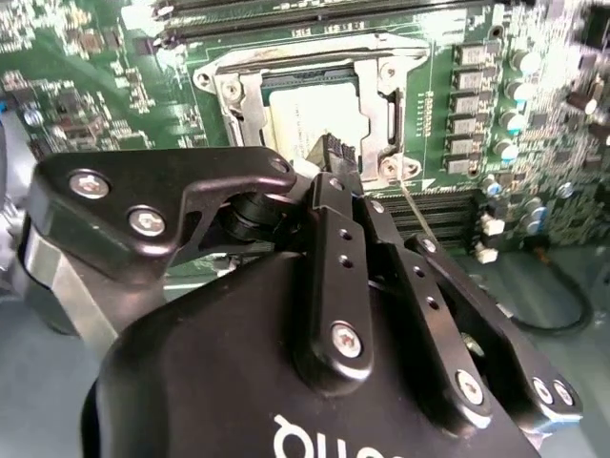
Of the spot at pixel (438, 121) and the spot at pixel (311, 349), the one sitting further away is the spot at pixel (438, 121).
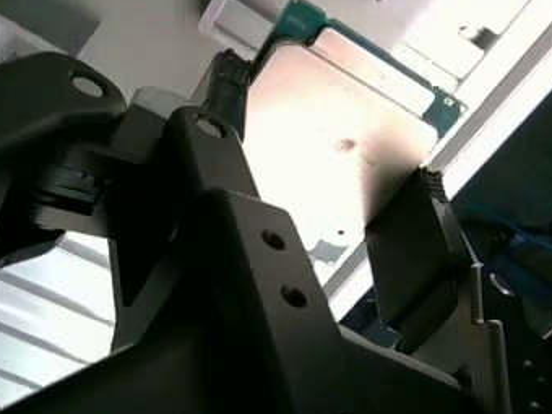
Of the spot at pixel (357, 268) and the spot at pixel (98, 224), the one sitting further away is the spot at pixel (357, 268).
